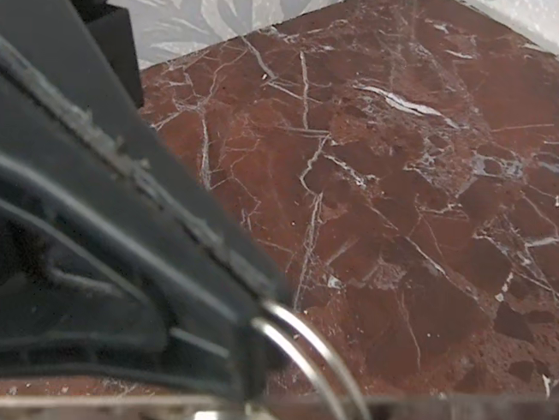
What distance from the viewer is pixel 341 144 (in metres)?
0.567

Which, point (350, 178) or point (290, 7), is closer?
point (350, 178)

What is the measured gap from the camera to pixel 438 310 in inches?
17.27

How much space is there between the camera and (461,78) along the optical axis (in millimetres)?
622

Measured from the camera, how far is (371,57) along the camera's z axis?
0.664 metres

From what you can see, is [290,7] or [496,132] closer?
[496,132]

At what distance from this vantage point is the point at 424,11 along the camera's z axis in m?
0.727

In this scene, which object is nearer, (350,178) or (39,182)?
(39,182)

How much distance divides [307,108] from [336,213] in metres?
0.146

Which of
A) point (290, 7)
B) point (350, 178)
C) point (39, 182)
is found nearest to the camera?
point (39, 182)

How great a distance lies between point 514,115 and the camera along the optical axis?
57.5cm

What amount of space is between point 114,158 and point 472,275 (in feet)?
1.361

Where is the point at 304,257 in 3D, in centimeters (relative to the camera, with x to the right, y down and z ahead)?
(1.9, 3.3, 48.0)

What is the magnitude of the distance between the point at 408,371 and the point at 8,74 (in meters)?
0.368

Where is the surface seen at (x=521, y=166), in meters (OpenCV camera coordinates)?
(0.217, -0.039, 0.529)

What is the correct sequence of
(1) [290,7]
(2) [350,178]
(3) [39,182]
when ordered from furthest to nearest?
1. (1) [290,7]
2. (2) [350,178]
3. (3) [39,182]

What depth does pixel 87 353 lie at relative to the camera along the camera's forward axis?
0.095 meters

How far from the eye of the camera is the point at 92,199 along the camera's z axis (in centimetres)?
7.4

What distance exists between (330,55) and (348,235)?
0.264m

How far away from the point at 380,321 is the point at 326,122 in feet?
0.730

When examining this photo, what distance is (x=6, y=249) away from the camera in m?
0.109

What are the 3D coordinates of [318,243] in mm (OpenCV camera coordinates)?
(31, 23, 487)

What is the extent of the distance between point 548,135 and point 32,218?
559mm
